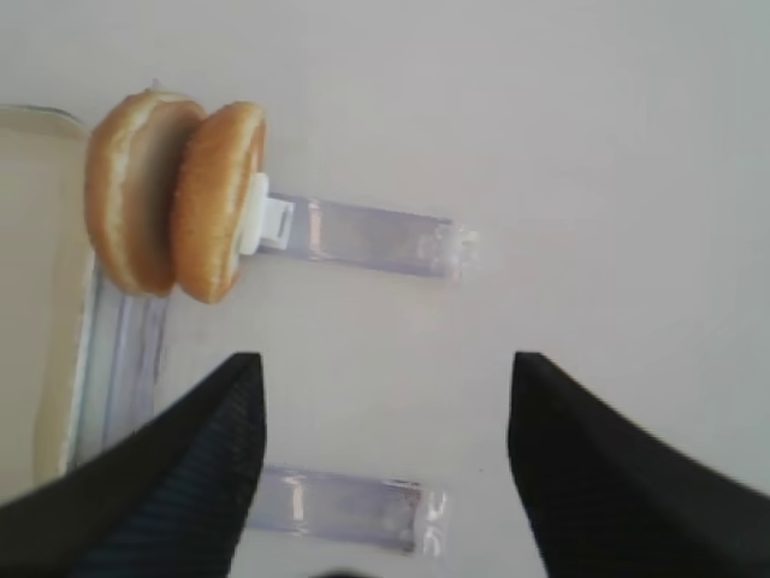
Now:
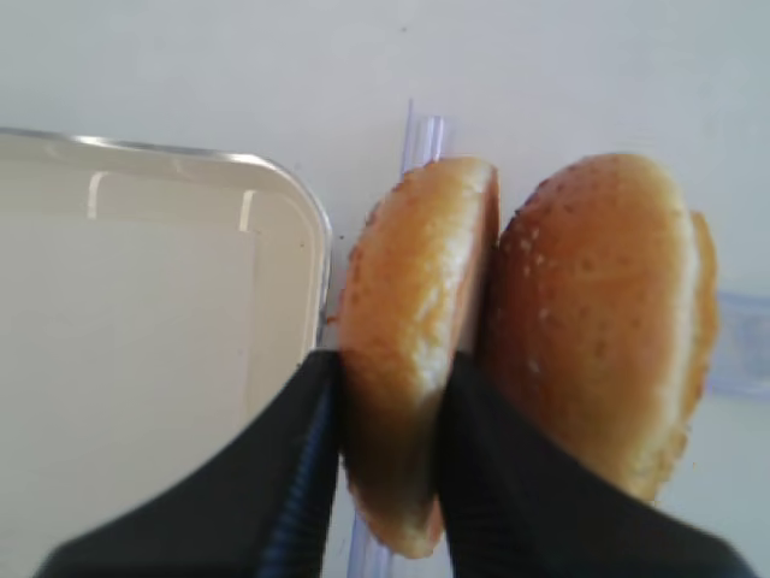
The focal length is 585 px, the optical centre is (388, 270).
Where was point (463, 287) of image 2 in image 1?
[136, 147]
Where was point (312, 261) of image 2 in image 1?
hidden
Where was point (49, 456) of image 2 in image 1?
out of view
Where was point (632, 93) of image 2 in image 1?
[304, 84]
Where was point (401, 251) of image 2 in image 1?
[105, 129]
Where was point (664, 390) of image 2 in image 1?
[226, 194]
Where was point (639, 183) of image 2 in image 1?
[238, 109]
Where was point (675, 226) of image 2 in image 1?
[242, 125]
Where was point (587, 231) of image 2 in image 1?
[209, 129]
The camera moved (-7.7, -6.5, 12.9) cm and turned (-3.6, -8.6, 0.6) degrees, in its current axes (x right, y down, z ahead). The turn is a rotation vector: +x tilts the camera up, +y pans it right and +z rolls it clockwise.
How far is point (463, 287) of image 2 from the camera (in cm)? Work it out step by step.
In image 1: (136, 147)
Lens distortion: small
Corrected for the turn = (136, 147) rotated by (3.6, 8.6, -0.6) degrees = (230, 117)
Parallax in x = 230 - 463 = -233 px
Pixels from centre = 230 - 388 = -158 px
Depth = (focal length * move right - pixels from centre * move ahead) / parallax = (585 * (-7.7) - (-158) * 12.9) / (-233) = (-4504.5 - (-2038.2)) / (-233) = -2466.3 / (-233) = 10.6 cm
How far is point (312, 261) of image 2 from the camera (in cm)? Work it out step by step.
In image 1: hidden, so can't triangulate
Estimated depth ~ 20.8 cm
